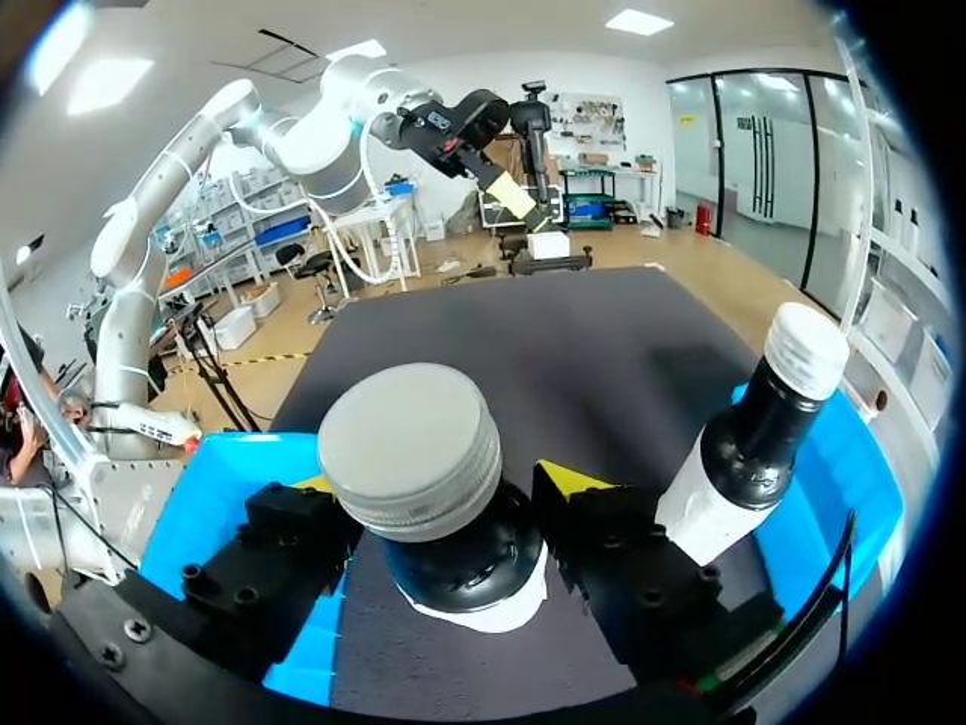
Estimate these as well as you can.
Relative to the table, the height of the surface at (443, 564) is 0.154 m.
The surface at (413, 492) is 0.187 m above the table.
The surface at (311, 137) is 0.315 m above the table.
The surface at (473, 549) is 0.157 m above the table.
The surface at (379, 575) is 0.000 m above the table.
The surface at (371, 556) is 0.000 m above the table.
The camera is 0.244 m above the table.
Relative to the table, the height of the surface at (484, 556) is 0.153 m.
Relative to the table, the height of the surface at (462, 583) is 0.146 m.
